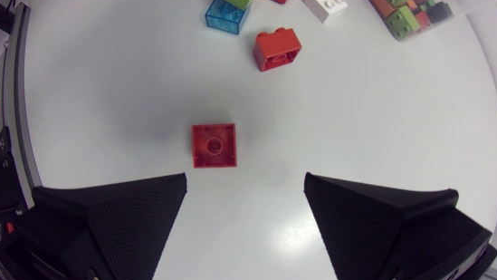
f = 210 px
[request] By what amount is the red brick at pixel 215,145 deeper than the spot at 347,249?
(1) 15.1 cm
(2) 8.9 cm
[reply] (2)
[request] Please tell me the depth of the white brick at pixel 326,2 as seen from the camera.
(1) 15.6 cm
(2) 23.1 cm
(3) 10.6 cm
[reply] (1)
[request] How far off is the white brick at pixel 326,2 from the spot at 347,249?
(1) 20.1 cm
(2) 31.0 cm
[reply] (1)
[request] How far does the red brick at pixel 215,145 sit from the spot at 189,257?
(1) 21.9 cm
(2) 11.1 cm
(3) 5.6 cm
(4) 43.2 cm
[reply] (2)
[request] I want to know how far the spot at 189,257 is from the camera.
(1) 16.5 cm
(2) 31.7 cm
[reply] (1)
[request] Estimate how far from the lens the spot at 214,137 is.
(1) 38.0 cm
(2) 23.7 cm
(3) 60.8 cm
(4) 14.8 cm
[reply] (4)
[request] does the camera sit more than 40 cm from the spot at 267,278
(1) No
(2) Yes
[reply] (1)
[request] Range to the spot at 112,30?
(1) 9.6 cm
(2) 16.6 cm
[reply] (2)
